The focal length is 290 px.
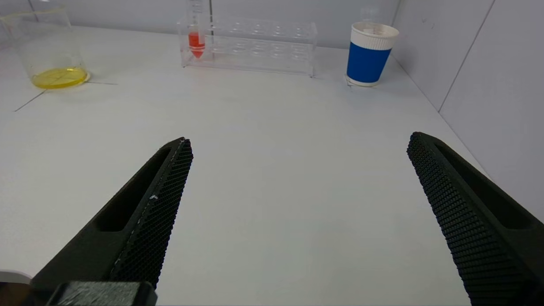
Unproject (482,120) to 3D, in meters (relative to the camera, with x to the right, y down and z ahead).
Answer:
(0.266, -0.041, 0.355)

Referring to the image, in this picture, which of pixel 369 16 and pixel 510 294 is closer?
pixel 510 294

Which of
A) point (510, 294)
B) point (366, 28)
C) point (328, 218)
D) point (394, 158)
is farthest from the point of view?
point (366, 28)

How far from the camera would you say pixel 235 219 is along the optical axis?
0.860 ft

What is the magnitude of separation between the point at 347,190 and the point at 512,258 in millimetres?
237

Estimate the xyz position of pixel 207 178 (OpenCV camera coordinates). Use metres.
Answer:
(-0.067, 0.027, 0.301)

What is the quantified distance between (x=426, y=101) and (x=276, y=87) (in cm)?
25.4

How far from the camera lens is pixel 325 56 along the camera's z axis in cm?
61.1

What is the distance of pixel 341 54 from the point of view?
62.9 centimetres

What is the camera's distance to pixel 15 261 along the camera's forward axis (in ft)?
0.718

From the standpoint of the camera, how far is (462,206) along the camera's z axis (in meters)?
0.085

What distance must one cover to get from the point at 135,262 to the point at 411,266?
23.0 centimetres

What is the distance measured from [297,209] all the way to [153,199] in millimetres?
200

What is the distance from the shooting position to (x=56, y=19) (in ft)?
1.278

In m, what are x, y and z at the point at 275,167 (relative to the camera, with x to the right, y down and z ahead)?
(0.004, 0.016, 0.322)

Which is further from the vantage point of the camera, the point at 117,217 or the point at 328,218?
the point at 328,218

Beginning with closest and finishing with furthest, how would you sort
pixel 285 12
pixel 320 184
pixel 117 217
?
pixel 117 217, pixel 320 184, pixel 285 12

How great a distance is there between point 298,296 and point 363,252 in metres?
0.071

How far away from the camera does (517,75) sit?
309mm

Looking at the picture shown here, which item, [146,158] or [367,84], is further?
[367,84]

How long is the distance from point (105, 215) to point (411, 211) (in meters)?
0.276

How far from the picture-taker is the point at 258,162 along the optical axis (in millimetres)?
327

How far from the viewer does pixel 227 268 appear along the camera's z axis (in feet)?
0.737
